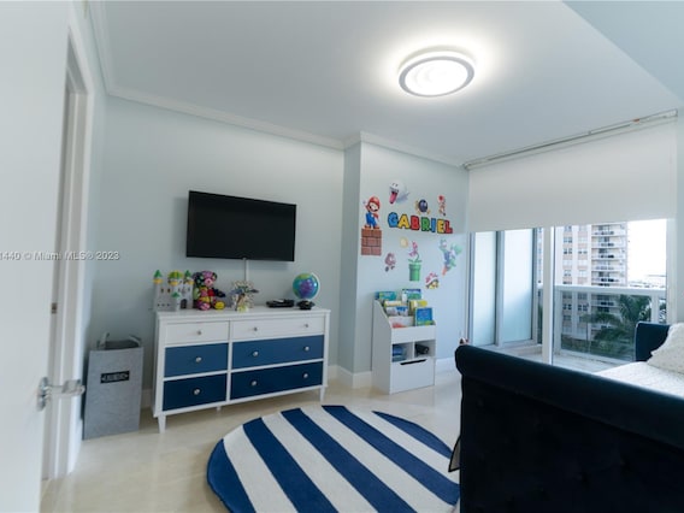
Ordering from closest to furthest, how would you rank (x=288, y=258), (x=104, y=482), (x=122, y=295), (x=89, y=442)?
1. (x=104, y=482)
2. (x=89, y=442)
3. (x=122, y=295)
4. (x=288, y=258)

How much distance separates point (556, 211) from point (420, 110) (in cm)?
179

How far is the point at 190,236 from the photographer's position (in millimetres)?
2831

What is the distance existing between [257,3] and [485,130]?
90.3 inches

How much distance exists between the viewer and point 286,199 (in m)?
3.38

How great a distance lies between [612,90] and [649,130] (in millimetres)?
773

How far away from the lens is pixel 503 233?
430 cm

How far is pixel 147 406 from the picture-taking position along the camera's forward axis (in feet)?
9.06

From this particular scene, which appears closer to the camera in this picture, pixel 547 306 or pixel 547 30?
pixel 547 30

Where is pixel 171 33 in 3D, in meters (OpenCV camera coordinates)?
(-0.99, -1.30, 2.04)

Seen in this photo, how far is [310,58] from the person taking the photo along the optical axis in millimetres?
2207

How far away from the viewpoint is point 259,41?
2067mm

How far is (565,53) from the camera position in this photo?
79.7 inches

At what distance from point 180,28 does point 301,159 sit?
160cm

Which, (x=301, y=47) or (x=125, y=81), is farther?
(x=125, y=81)

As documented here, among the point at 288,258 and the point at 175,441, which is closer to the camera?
the point at 175,441

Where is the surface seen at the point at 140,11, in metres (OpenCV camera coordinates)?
(-1.08, -1.31, 1.87)

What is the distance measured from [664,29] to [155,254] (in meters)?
3.26

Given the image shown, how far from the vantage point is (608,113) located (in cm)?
272

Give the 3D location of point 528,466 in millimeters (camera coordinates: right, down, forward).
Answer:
(629, 709, 1148)

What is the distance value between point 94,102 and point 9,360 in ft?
6.90

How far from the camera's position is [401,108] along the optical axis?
285 centimetres

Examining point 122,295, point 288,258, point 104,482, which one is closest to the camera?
point 104,482
